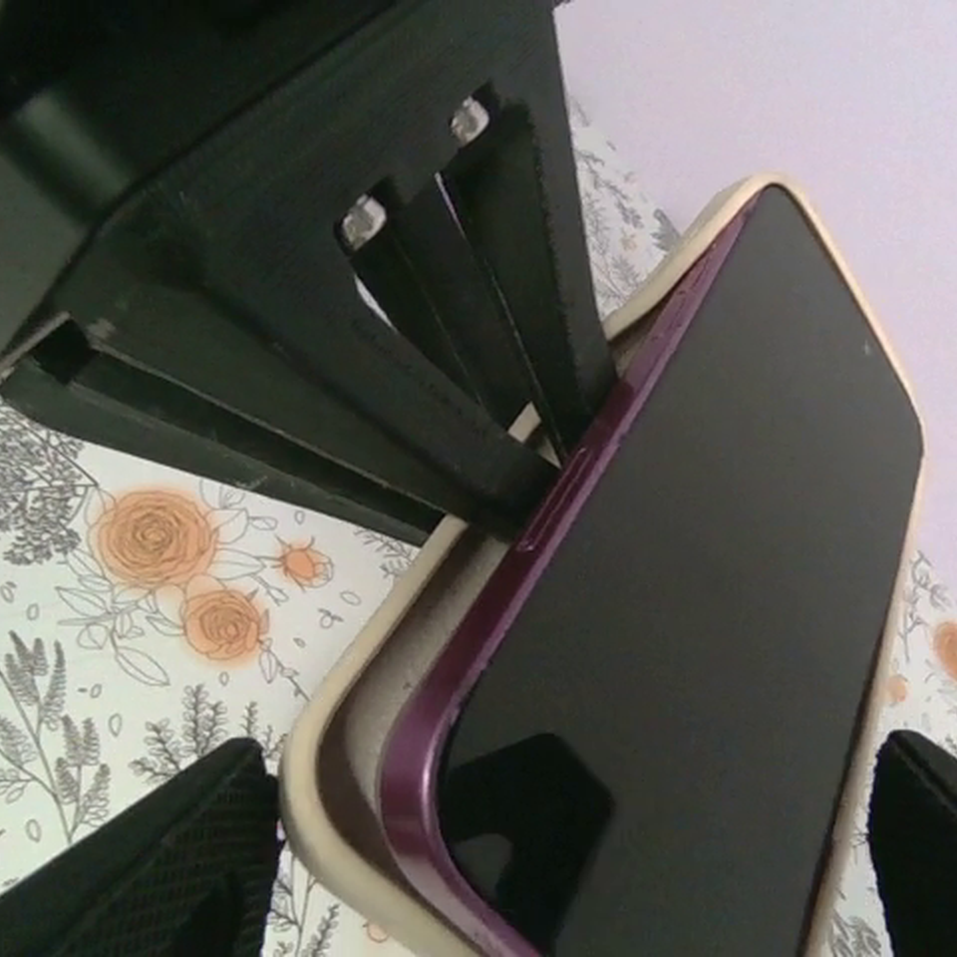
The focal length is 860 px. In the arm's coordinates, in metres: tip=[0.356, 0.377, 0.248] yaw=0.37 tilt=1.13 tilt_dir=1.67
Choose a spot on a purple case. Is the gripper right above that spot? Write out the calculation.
Purple case: at (417, 738)
Going straight down, the gripper lands at: (583, 790)
Error right in the image ~ -0.022 m
Error up in the image ~ 0.000 m
Image right, in the arm's axes = (cos(yaw), sin(yaw)) = (cos(0.37), sin(0.37)) = (0.932, 0.362)
Image up, in the arm's axes = (-sin(yaw), cos(yaw)) = (-0.362, 0.932)
Move = error right * image right + error up * image up = -0.022 * (0.932, 0.362) + 0.000 * (-0.362, 0.932) = (-0.021, -0.008) m
New position = tip + move = (0.356, 0.377) + (-0.021, -0.008) = (0.335, 0.369) m
Length of the move = sqrt((-0.021)**2 + (-0.008)**2) = 0.022 m
Lined up (within 0.02 m)? 0.022 >= 0.02, so no
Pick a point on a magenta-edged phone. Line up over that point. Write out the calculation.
Magenta-edged phone: at (623, 738)
Going straight down, the gripper lands at: (583, 790)
Error right in the image ~ 0.004 m
Error up in the image ~ 0.006 m
Image right, in the arm's axes = (cos(yaw), sin(yaw)) = (cos(0.37), sin(0.37)) = (0.932, 0.362)
Image up, in the arm's axes = (-sin(yaw), cos(yaw)) = (-0.362, 0.932)
Move = error right * image right + error up * image up = 0.004 * (0.932, 0.362) + 0.006 * (-0.362, 0.932) = (0.002, 0.007) m
New position = tip + move = (0.356, 0.377) + (0.002, 0.007) = (0.358, 0.384) m
Length of the move = sqrt(0.002**2 + 0.007**2) = 0.007 m
Lined up before moving (within 0.02 m)? 0.007 < 0.02, so yes
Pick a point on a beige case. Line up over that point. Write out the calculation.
Beige case: at (329, 766)
Going straight down, the gripper lands at: (583, 790)
Error right in the image ~ -0.027 m
Error up in the image ~ 0.000 m
Image right, in the arm's axes = (cos(yaw), sin(yaw)) = (cos(0.37), sin(0.37)) = (0.932, 0.362)
Image up, in the arm's axes = (-sin(yaw), cos(yaw)) = (-0.362, 0.932)
Move = error right * image right + error up * image up = -0.027 * (0.932, 0.362) + 0.000 * (-0.362, 0.932) = (-0.025, -0.010) m
New position = tip + move = (0.356, 0.377) + (-0.025, -0.010) = (0.331, 0.367) m
Length of the move = sqrt((-0.025)**2 + (-0.010)**2) = 0.027 m
Lined up before moving (within 0.02 m)? 0.027 >= 0.02, so no
